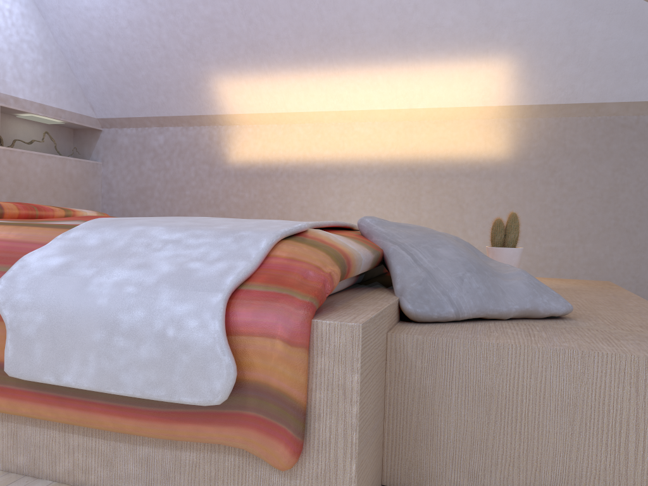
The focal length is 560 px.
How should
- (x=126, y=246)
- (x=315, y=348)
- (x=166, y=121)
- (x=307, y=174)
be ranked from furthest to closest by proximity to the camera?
1. (x=166, y=121)
2. (x=307, y=174)
3. (x=126, y=246)
4. (x=315, y=348)

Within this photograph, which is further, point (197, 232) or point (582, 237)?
point (582, 237)

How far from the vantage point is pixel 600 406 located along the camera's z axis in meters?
0.98

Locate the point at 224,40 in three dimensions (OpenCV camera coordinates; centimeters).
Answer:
(-68, -139, 384)

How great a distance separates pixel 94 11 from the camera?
3928 millimetres

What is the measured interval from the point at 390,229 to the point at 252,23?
2.69 metres

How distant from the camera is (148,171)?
4.60 metres

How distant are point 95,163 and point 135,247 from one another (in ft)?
12.9

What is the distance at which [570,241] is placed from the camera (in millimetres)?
3653

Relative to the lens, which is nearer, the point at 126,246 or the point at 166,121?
the point at 126,246

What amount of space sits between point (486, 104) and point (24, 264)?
325cm

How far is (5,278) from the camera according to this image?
1060mm

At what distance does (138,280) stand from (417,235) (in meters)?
0.74

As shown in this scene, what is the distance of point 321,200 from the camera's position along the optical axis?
4.16m

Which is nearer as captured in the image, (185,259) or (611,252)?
(185,259)

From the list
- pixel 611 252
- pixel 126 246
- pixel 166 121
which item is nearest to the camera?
pixel 126 246

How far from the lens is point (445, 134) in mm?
3875

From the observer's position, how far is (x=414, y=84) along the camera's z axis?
3736 millimetres

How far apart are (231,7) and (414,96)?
52.7 inches

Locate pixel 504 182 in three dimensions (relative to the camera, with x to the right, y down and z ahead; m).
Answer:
(1.21, -0.41, 3.77)

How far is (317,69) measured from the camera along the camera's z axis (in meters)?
3.83

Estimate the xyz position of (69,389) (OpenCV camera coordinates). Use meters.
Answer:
(-0.46, 0.27, 1.02)

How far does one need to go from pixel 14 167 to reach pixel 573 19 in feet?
12.2
